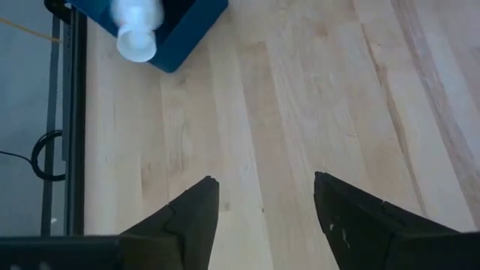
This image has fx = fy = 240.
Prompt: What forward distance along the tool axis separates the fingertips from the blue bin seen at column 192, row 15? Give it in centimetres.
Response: 30.8

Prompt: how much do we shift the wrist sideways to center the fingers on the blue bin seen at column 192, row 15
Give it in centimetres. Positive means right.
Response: -8.6

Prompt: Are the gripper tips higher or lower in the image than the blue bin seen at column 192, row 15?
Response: lower

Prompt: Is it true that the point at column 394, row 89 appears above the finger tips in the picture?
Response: yes

